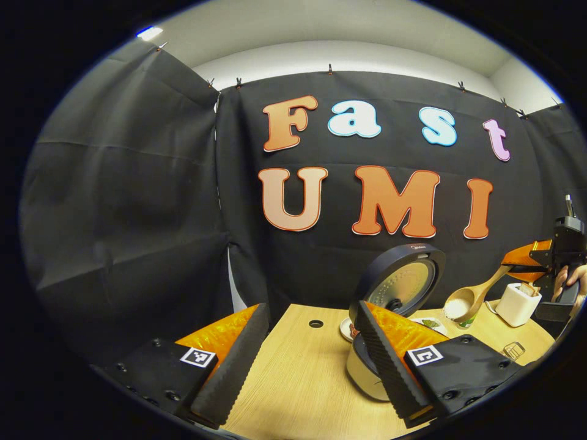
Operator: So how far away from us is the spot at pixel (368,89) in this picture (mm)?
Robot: 692 millimetres
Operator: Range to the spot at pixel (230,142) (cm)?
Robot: 91.8 centimetres
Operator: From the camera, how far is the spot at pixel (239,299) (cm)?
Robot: 101.9 centimetres
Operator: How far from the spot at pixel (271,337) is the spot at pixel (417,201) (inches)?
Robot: 31.7 inches
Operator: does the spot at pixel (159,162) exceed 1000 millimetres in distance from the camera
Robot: No
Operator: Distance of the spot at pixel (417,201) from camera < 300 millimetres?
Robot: No
